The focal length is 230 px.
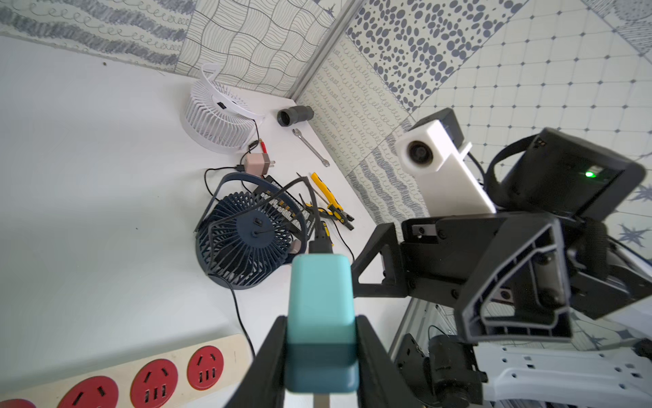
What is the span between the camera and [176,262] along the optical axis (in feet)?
1.009

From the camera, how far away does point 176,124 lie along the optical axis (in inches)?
17.07

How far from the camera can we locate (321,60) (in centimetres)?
75.4

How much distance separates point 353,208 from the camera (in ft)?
2.236

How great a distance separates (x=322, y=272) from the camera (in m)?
0.092

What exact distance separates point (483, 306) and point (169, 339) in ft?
1.019

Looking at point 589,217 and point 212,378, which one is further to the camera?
point 212,378

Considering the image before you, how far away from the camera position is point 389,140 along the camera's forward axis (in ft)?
2.240

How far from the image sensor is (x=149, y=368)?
21.8 centimetres

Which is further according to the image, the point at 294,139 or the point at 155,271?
the point at 294,139

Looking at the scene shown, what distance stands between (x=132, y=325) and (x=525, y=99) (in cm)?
77.0

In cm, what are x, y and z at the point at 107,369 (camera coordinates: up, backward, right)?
(-14.2, -20.3, -19.0)

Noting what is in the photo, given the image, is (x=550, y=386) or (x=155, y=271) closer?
(x=155, y=271)

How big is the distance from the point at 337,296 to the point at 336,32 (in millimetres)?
806

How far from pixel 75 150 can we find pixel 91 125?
0.051 metres

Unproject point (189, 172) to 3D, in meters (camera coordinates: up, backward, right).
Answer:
(0.042, -0.396, -0.228)

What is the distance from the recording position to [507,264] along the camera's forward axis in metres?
0.140

